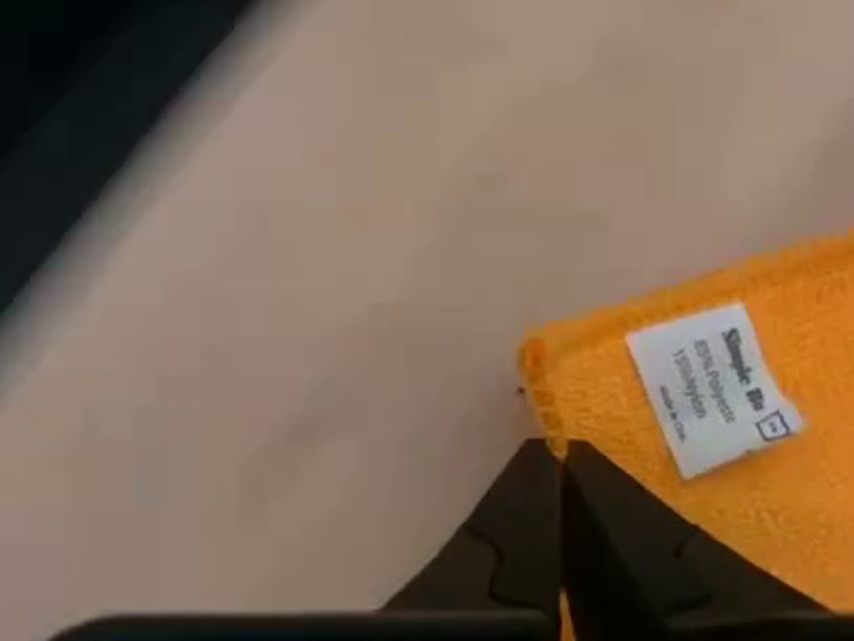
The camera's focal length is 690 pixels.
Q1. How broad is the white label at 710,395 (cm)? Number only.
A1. 2.1

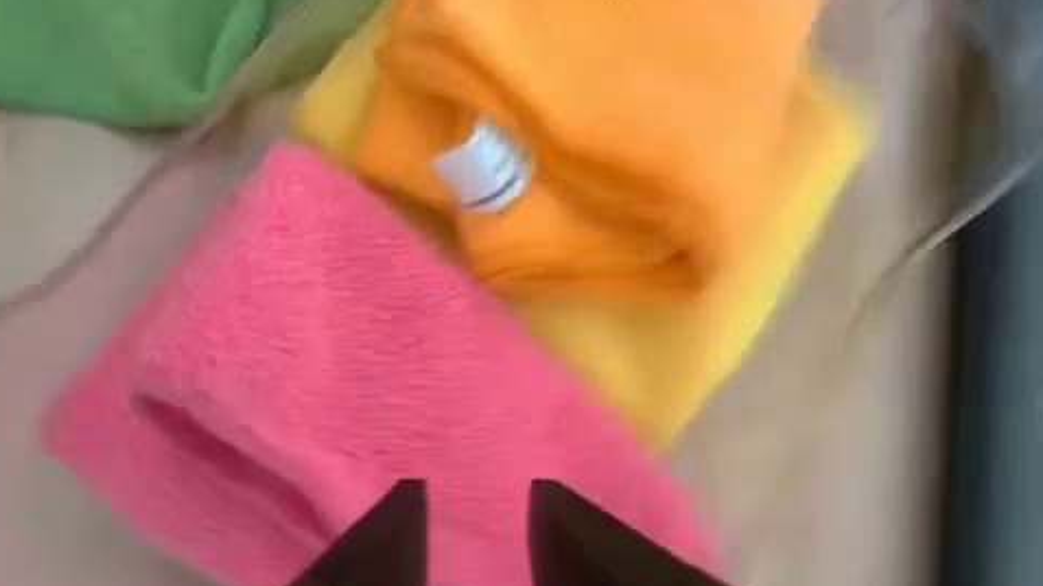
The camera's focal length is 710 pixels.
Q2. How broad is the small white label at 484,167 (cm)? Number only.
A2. 2.0

